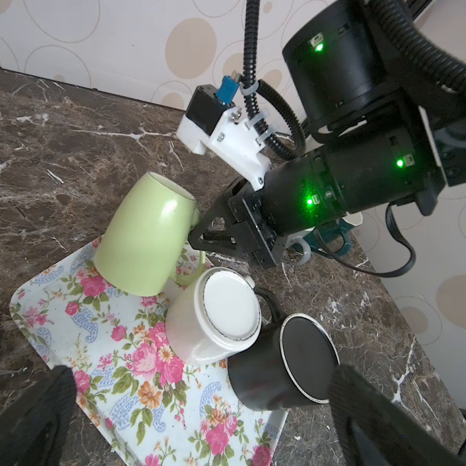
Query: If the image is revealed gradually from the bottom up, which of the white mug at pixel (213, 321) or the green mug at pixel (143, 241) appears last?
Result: The green mug
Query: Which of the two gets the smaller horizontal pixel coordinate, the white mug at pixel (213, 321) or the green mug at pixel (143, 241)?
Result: The green mug
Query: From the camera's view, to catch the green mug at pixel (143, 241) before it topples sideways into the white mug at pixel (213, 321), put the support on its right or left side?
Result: Right
